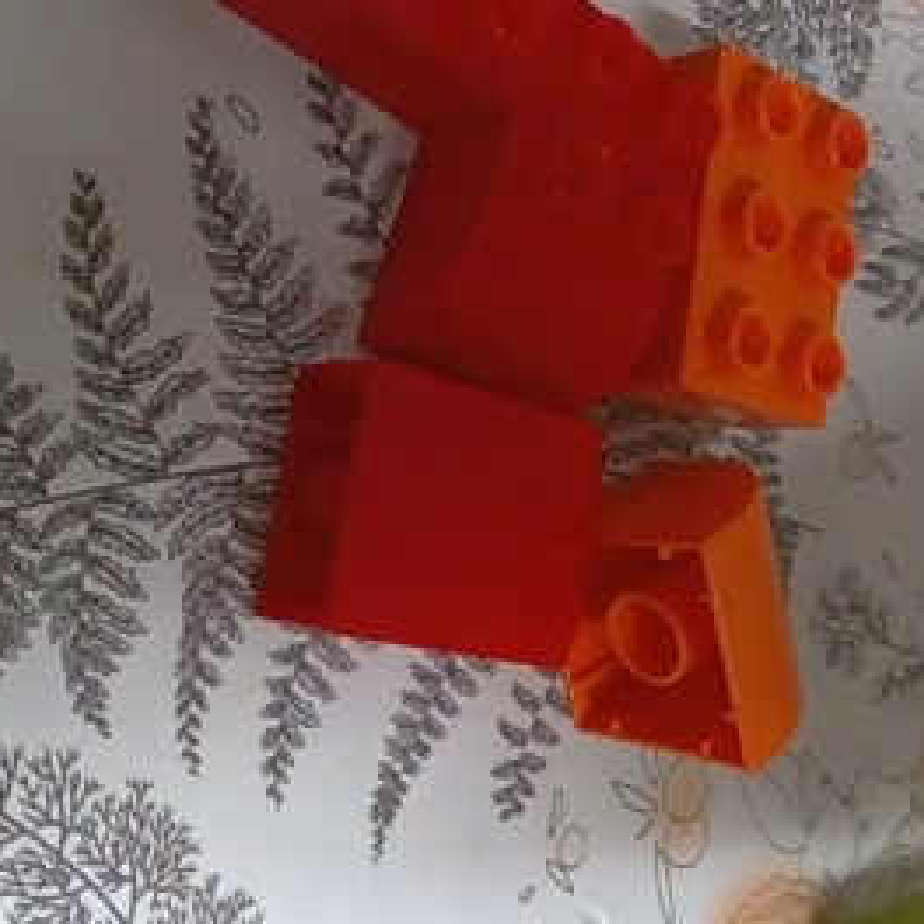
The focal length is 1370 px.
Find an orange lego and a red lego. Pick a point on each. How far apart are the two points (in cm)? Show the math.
Orange lego: at (680, 656), depth ≈ 17.5 cm
Red lego: at (439, 502), depth ≈ 16.0 cm
Offset across the image ≈ 3.8 cm
Depth offset = 17.5 - 16.0 = 1.5 cm
Straight-line distance = √(offset across the image² + depth offset²) = √(3.8² + 1.5²) = 4.1 cm
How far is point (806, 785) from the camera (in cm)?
22.8
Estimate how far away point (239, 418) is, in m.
0.162
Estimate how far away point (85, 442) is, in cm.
15.1
